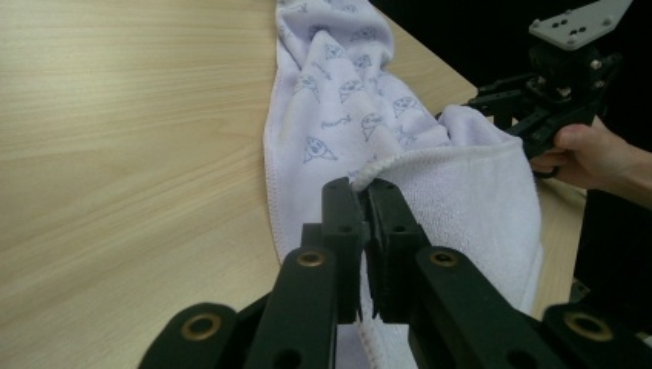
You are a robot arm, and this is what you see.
* **viewer distance to the spot at pixel (x=542, y=91) (centimeters):** 29.8
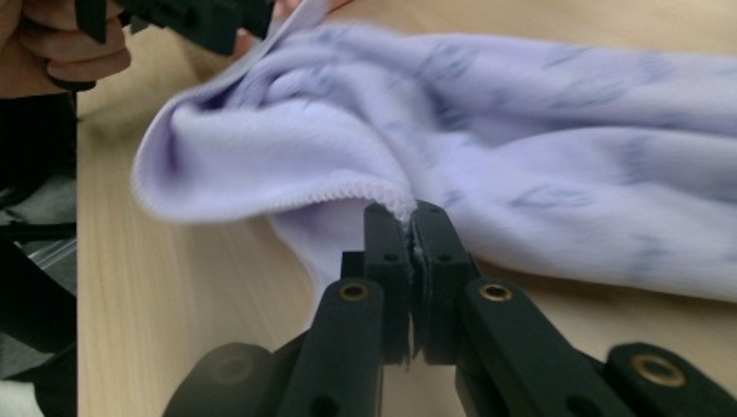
* **viewer distance to the spot at pixel (x=657, y=131) (centimeters):** 12.0
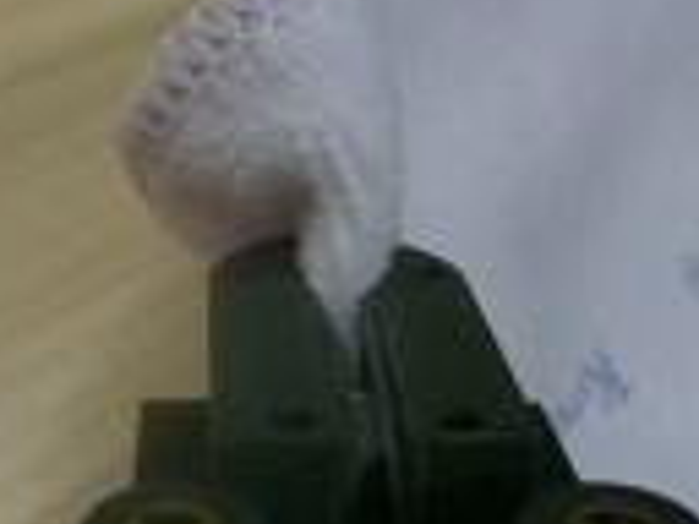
* **viewer distance to the spot at pixel (x=166, y=357) (centimeters):** 17.4
